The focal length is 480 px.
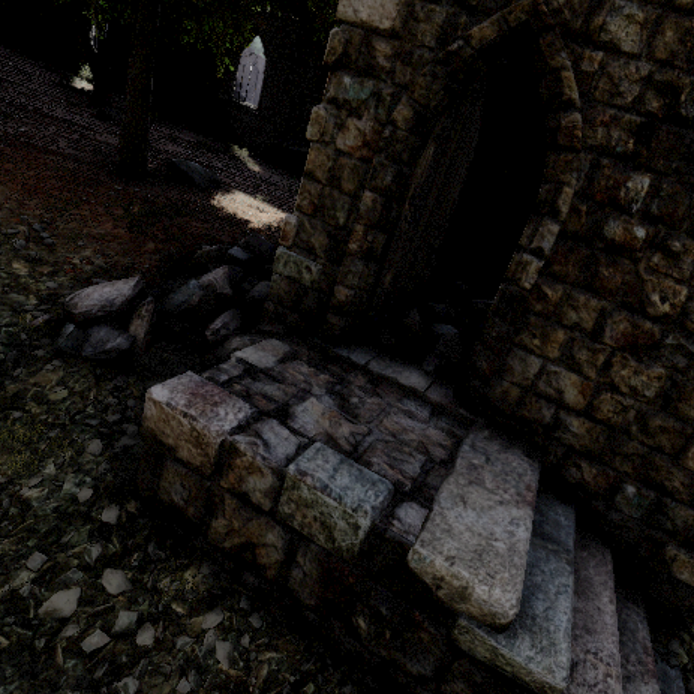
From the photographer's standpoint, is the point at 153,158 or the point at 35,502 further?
the point at 153,158

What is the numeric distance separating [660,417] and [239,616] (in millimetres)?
4427

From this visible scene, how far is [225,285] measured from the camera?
6.78 metres

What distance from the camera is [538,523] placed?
4.68m

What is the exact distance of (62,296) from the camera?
22.4 ft

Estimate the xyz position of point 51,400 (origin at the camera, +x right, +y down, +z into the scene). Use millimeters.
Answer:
(-3156, 569, 5509)

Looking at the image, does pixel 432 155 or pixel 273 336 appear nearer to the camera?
pixel 432 155

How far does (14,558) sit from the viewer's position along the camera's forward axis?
424 centimetres

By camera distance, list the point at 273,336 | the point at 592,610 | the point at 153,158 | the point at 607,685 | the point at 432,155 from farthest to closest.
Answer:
the point at 153,158, the point at 273,336, the point at 432,155, the point at 592,610, the point at 607,685

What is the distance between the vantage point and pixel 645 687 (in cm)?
413

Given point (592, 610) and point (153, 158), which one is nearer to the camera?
point (592, 610)

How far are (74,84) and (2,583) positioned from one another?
21775mm

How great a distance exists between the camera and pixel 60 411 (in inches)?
214

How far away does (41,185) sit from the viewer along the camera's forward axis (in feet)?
28.9

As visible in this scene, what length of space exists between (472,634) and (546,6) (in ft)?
17.6

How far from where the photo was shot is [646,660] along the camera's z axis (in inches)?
173

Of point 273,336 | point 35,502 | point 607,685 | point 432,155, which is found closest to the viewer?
point 607,685

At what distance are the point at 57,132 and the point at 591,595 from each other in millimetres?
13721

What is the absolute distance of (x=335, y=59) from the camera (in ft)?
16.9

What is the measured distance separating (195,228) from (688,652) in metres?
9.47

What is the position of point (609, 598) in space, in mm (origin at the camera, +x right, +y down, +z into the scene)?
(2537, 2414, 4499)

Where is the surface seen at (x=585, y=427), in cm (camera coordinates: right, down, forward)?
(261, 87, 504)

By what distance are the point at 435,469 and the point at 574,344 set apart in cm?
199
